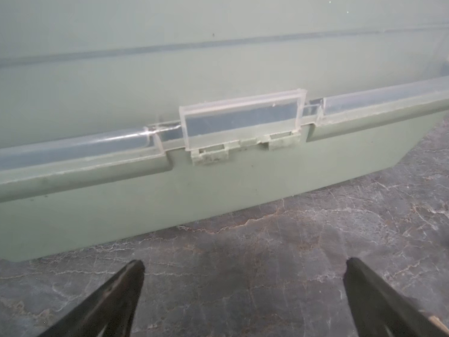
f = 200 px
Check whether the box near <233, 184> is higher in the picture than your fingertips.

Yes.

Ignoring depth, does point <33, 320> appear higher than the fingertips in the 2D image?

No.

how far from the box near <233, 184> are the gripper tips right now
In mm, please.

~69 mm.

